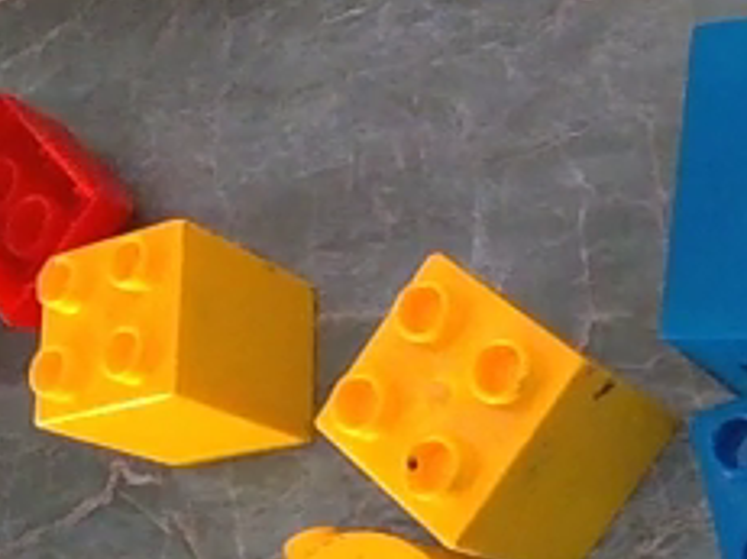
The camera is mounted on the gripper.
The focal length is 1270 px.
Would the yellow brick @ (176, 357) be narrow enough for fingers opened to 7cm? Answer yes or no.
yes
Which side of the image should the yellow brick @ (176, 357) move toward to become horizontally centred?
right
